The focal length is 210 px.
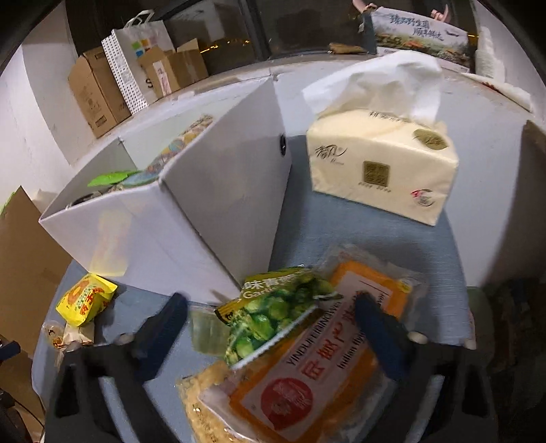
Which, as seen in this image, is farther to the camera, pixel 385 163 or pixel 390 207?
pixel 390 207

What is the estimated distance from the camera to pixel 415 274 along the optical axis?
134mm

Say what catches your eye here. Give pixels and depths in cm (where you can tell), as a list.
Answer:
- cream tissue pack (379, 164): 14.5 cm
- orange-labelled clear flatbread pack (317, 361)

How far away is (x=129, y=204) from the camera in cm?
7.2

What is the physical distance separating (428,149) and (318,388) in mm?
170

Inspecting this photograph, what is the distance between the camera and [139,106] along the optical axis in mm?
574

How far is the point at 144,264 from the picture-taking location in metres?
0.12

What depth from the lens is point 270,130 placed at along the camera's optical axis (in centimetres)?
17.6

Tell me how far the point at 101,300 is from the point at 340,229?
26.7cm

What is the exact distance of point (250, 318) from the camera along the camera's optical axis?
0.09m

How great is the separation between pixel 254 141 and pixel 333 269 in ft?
0.35

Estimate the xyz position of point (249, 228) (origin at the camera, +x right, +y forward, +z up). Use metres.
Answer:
(-0.013, 0.135, 0.005)

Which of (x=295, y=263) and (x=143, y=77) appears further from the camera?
(x=143, y=77)

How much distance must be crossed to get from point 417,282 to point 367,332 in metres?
0.08

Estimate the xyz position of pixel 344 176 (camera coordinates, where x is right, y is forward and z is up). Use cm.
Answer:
(6.9, 17.7, 5.4)

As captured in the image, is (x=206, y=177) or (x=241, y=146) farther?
(x=241, y=146)

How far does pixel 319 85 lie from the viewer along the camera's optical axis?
0.14m

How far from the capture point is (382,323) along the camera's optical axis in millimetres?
76
